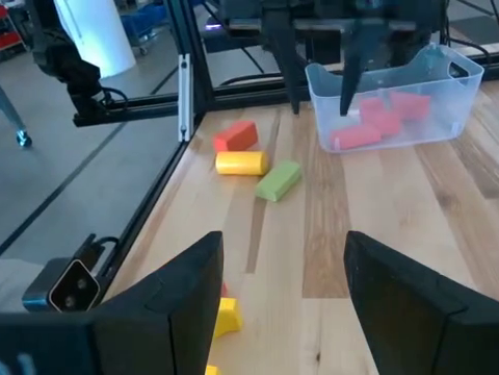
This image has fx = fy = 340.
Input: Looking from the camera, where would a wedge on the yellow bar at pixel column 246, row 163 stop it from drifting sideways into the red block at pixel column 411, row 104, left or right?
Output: Right
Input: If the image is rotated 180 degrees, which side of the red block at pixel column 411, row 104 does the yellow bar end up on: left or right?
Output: Right
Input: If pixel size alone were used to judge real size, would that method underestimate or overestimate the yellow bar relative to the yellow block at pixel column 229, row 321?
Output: Underestimate
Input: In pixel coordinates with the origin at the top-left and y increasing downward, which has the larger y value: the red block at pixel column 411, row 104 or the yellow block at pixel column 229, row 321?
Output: The yellow block
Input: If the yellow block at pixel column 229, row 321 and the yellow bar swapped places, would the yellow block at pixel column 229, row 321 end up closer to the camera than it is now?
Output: No
